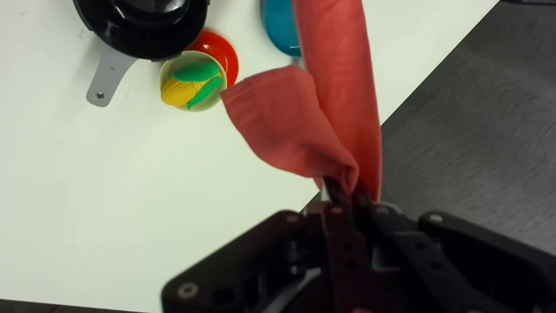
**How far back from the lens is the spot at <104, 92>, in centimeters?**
35.2 centimeters

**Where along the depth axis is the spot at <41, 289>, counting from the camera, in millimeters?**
590 millimeters

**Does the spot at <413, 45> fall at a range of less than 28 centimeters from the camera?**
no

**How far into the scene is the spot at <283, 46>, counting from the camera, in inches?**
16.9 inches

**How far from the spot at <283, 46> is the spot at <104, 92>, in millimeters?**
228 millimeters

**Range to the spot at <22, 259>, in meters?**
0.533 meters

